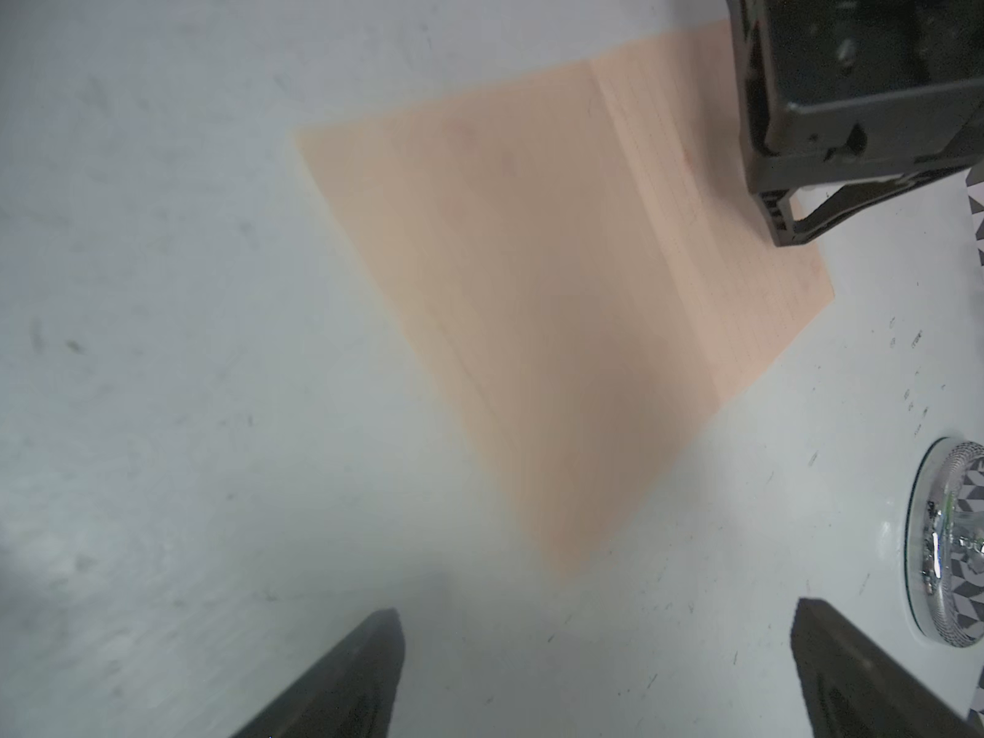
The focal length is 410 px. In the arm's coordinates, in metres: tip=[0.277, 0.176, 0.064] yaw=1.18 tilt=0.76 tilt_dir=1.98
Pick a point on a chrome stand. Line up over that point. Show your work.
Chrome stand: at (954, 542)
Spot straight below the gripper: (481, 549)
Offset right in the picture: about 0.322 m
Offset up in the picture: about -0.039 m
Picture right, in the arm's axes = (cos(yaw), sin(yaw)) = (cos(1.18), sin(1.18)) = (0.381, 0.925)
Picture up, in the arm's axes = (-sin(yaw), cos(yaw)) = (-0.925, 0.381)
Move = offset right * picture right + offset up * picture up = 0.322 * (0.381, 0.925) + (-0.039) * (-0.925, 0.381) = (0.159, 0.283) m
Target = tip + move = (0.277, 0.176) + (0.159, 0.283) = (0.436, 0.459) m
Distance to move = sqrt(0.159^2 + 0.283^2) = 0.325 m
Already lined up (within 0.02 m)? 0.325 >= 0.02, so no
